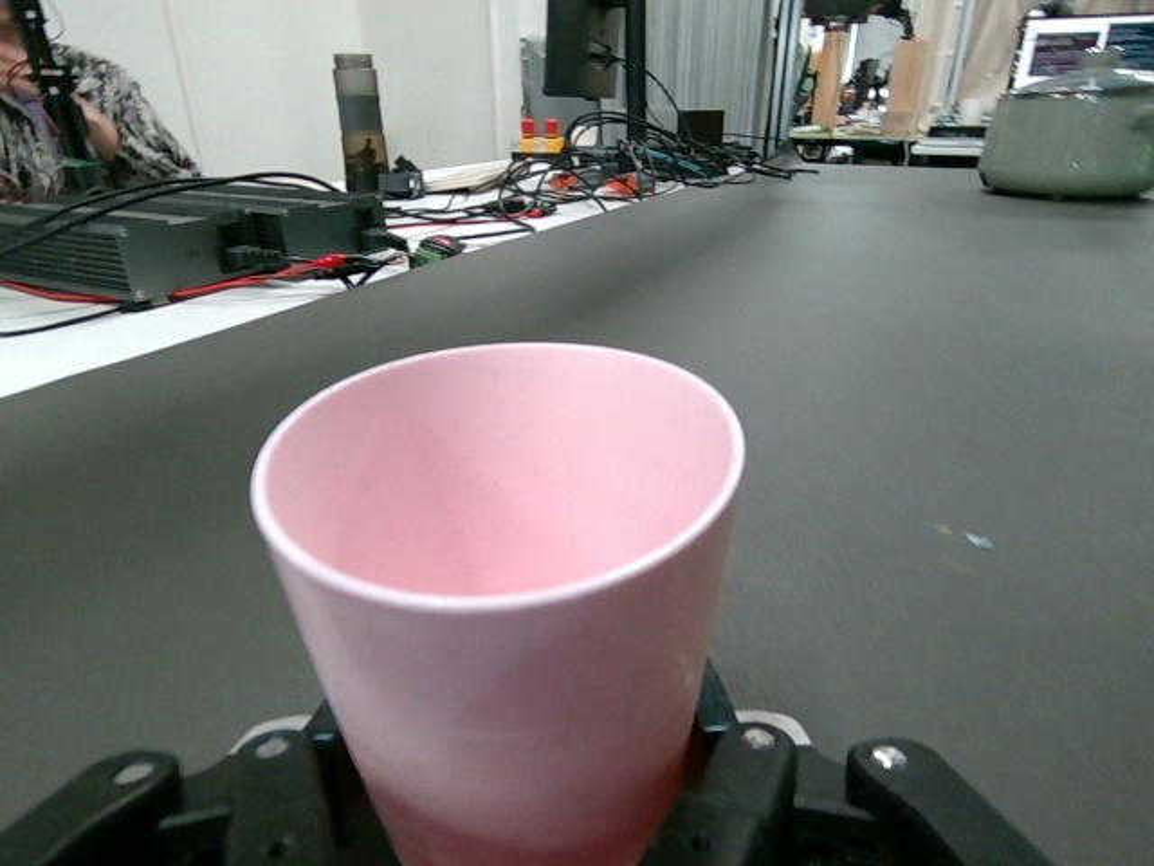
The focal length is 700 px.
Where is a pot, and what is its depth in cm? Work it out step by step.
Location: (1071, 136)
Opposite edges: (1066, 74), (1066, 195)
Size in the image = 195 - 74 = 121 px
Real size: about 17.0 cm
Depth = focal length * real size / size in the image = 700 * 17.0 / 121 = 98.3 cm
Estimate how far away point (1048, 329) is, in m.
0.43
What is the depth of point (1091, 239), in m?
0.72
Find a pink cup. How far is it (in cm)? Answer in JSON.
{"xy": [494, 522], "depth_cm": 14.6}
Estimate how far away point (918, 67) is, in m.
2.71
